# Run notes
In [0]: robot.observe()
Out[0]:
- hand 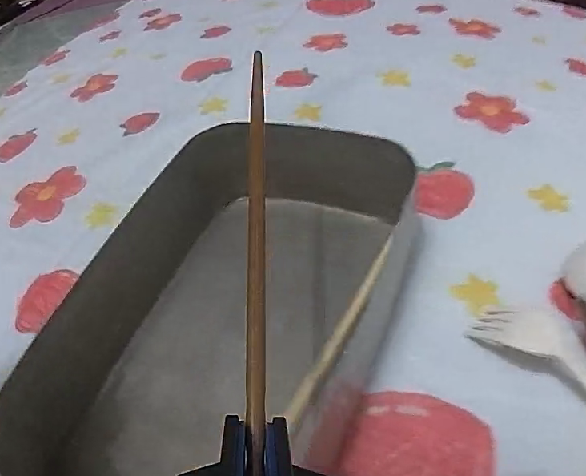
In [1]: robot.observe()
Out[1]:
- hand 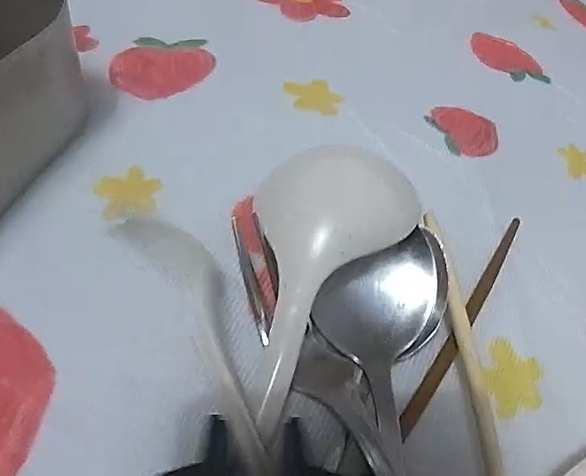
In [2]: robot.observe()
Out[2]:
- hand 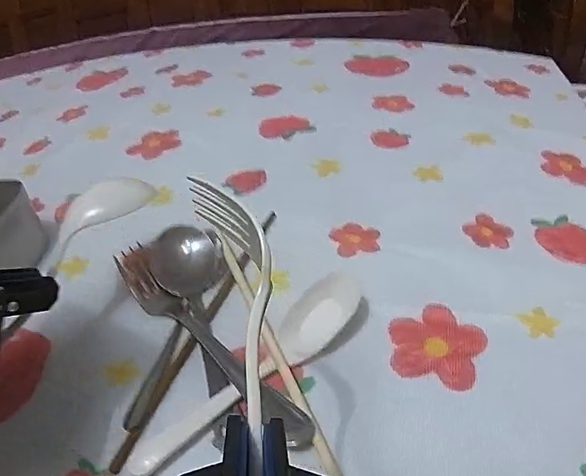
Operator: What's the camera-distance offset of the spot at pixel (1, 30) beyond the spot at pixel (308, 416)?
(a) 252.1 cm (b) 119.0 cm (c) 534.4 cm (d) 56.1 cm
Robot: b
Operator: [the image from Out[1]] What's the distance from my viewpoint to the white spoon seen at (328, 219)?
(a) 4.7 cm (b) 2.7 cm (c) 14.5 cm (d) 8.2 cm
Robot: c
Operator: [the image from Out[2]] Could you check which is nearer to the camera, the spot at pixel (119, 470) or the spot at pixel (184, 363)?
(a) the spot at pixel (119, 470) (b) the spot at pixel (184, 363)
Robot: a
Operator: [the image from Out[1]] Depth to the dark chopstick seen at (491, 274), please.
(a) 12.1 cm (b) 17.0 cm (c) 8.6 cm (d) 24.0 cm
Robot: b
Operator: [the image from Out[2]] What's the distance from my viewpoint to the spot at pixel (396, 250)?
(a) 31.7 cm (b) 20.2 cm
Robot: a
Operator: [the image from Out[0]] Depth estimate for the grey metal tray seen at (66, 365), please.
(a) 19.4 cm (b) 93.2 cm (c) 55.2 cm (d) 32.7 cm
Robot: a
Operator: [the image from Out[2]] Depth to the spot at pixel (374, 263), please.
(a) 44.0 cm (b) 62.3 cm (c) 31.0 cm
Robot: c
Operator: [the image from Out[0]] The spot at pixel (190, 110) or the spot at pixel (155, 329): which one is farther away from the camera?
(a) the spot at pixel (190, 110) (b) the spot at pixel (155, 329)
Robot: a
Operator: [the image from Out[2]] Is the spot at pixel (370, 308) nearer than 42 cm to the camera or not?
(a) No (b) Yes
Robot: b
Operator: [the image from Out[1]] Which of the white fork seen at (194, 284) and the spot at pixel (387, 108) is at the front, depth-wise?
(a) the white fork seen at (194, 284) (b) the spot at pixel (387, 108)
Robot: a
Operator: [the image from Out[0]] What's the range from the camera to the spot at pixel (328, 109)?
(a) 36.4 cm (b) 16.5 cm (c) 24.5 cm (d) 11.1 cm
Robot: a
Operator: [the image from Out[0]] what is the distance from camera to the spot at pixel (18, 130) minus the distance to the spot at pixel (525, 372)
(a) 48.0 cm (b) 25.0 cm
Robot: b
